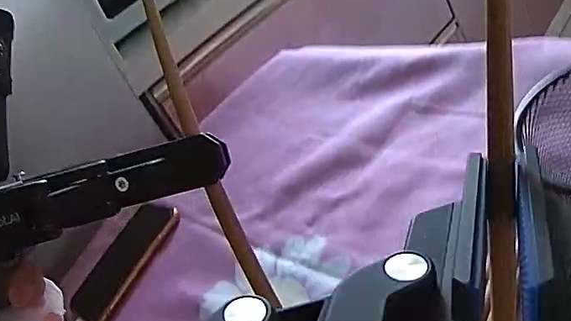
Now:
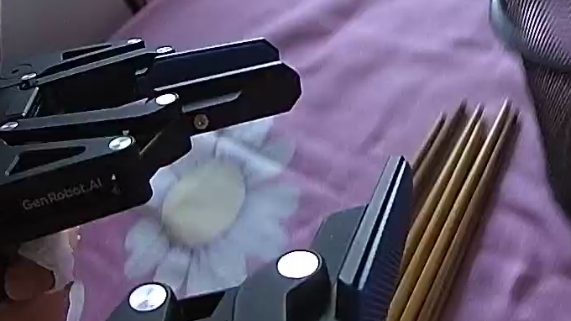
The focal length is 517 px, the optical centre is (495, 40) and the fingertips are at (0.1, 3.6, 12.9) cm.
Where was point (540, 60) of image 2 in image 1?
[547, 184]
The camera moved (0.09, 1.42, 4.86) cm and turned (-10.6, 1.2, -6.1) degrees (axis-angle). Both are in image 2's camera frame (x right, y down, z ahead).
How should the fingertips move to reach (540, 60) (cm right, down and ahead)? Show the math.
Same point in image 1: (547, 184)
Lens distortion: too large to triangulate
Depth by eye ~ 14.2 cm
Right of the camera = (x - centre x) * depth / focal length = (540 - 495) * 14.2 / 517 = 1.2 cm
Down from the camera = (y - centre y) * depth / focal length = (60 - 40) * 14.2 / 517 = 0.5 cm
Offset = (right, down, depth) - fingertips = (1.2, 0.5, 14.2) - (0.1, 3.6, 12.9) = (1.1, -3.1, 1.3) cm
Between the fingers? no
